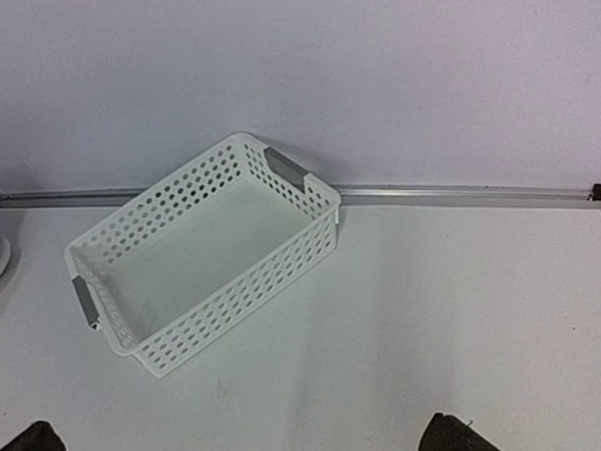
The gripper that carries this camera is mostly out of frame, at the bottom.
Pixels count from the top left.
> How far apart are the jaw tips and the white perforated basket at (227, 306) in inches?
roughly 14.5 inches
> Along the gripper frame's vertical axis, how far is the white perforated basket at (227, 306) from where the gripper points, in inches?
down: 7.4 inches
